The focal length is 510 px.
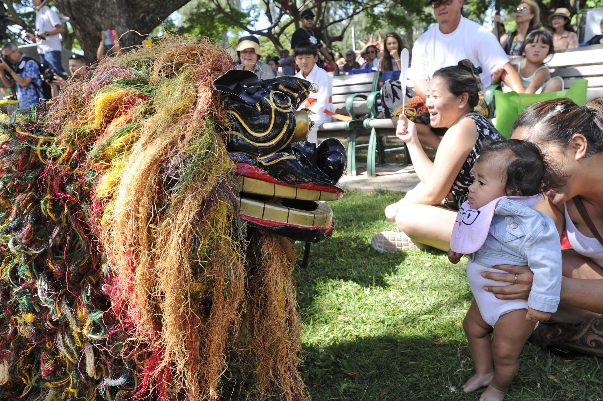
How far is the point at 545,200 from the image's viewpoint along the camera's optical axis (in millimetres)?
2934

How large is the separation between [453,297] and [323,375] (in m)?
1.19

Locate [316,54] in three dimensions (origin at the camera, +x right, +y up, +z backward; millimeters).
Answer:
(198, 1944, -6938)

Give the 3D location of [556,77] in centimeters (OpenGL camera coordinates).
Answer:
(292, 141, -603)

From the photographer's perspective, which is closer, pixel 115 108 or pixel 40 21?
pixel 115 108

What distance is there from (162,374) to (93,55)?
22.6 feet

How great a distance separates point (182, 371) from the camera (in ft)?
5.10

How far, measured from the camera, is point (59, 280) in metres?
1.51

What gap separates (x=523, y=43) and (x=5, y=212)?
6525 millimetres

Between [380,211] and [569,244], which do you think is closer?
[569,244]

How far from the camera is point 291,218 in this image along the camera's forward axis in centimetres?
154

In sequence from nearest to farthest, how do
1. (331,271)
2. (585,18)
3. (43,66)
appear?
1. (331,271)
2. (43,66)
3. (585,18)

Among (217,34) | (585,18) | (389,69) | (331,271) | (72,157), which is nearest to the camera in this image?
(72,157)

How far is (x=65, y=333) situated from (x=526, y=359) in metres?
2.07

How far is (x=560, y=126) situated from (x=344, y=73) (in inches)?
298

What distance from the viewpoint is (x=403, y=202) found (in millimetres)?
3809

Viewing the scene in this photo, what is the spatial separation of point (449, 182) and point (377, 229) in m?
1.38

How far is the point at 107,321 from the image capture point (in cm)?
154

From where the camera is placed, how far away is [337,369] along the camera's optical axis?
246 centimetres

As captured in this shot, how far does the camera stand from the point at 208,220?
144cm

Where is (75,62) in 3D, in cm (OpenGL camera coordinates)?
(-337, 205, -762)

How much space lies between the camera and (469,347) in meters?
2.53

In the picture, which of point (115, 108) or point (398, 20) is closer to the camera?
point (115, 108)
